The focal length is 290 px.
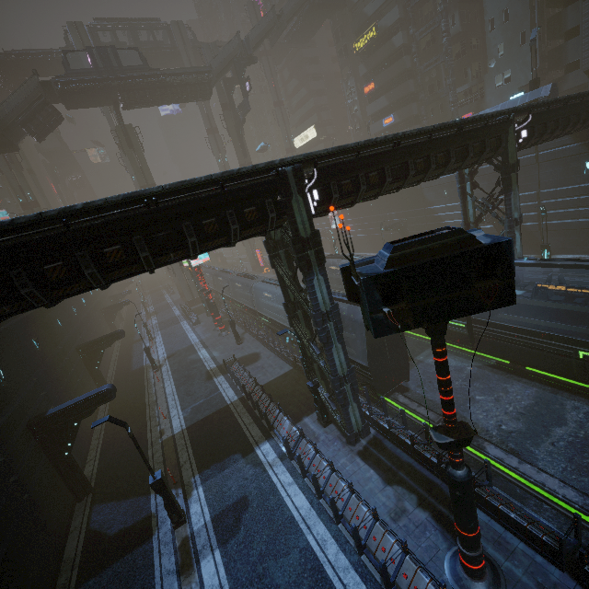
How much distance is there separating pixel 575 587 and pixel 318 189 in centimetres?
1306

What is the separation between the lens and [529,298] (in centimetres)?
1490

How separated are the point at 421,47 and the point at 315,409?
51.8 m

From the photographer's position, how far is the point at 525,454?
11969mm

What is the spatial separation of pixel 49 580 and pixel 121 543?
2.46m

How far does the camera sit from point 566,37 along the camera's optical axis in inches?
1228

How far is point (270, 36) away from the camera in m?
46.2

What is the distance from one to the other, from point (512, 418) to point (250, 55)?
49.8m

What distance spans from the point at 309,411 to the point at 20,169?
5591 centimetres

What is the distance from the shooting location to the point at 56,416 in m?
13.9

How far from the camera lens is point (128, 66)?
34.9 m

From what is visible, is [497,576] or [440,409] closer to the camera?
[497,576]

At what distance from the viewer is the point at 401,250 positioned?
5273mm

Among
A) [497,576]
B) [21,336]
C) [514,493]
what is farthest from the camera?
[21,336]

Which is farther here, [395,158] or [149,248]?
[395,158]

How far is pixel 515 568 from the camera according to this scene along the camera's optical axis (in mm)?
8062

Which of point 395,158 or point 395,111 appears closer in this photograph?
point 395,158

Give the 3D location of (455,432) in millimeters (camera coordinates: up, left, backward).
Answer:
(-3090, -3606, -6613)

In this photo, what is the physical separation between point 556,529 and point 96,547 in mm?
16653

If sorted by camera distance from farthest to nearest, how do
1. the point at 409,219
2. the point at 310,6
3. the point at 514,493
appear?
the point at 310,6
the point at 409,219
the point at 514,493

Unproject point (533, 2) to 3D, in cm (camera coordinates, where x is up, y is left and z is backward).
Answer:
(3135, -2562, -3159)

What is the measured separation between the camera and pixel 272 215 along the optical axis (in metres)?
9.56

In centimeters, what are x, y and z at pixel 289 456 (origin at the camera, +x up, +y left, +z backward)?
(-735, 23, -1340)
